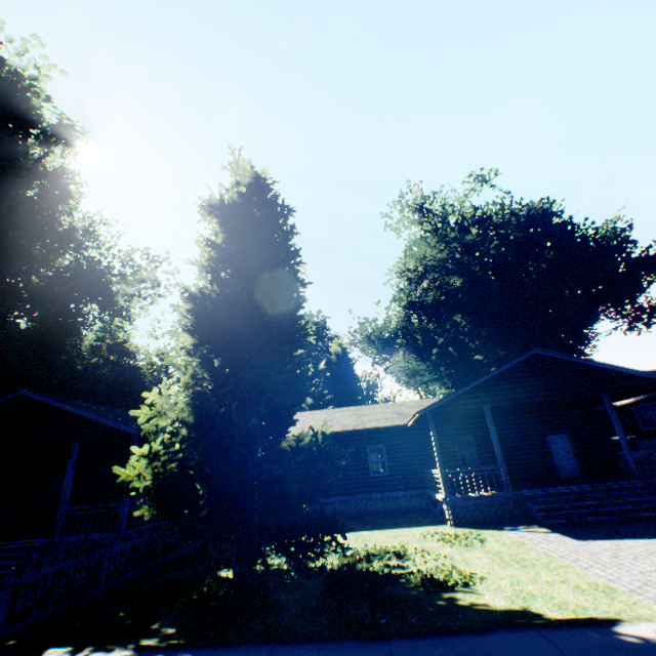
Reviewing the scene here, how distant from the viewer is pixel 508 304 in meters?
32.2

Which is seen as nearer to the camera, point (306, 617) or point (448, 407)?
point (306, 617)

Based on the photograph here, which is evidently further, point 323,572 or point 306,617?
point 323,572

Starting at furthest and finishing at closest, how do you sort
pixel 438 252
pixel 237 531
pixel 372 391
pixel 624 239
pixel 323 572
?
1. pixel 372 391
2. pixel 624 239
3. pixel 438 252
4. pixel 323 572
5. pixel 237 531

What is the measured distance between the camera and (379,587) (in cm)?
739

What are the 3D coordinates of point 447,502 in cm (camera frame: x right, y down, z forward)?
(489, 715, 1342)

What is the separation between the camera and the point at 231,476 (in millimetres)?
7660

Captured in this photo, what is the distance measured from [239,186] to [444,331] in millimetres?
28416

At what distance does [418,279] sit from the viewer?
94.4ft

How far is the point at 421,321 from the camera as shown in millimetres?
32969

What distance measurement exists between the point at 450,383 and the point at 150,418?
26011 mm

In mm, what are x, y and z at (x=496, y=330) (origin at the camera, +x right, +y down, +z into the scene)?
(15125, 230, 29422)

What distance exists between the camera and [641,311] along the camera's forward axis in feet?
108

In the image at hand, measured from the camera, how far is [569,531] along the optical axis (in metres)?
10.7

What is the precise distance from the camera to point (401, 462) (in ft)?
61.3

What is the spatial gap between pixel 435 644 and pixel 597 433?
1882 cm

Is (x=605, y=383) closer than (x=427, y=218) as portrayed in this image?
Yes

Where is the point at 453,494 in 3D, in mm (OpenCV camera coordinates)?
(5685, 7542, 14852)

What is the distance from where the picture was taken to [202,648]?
17.1 feet

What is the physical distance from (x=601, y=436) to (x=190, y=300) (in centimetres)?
2181

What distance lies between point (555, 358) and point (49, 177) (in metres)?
41.7

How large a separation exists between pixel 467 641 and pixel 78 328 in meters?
38.7

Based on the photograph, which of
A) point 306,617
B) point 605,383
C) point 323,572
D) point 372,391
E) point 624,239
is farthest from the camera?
point 372,391
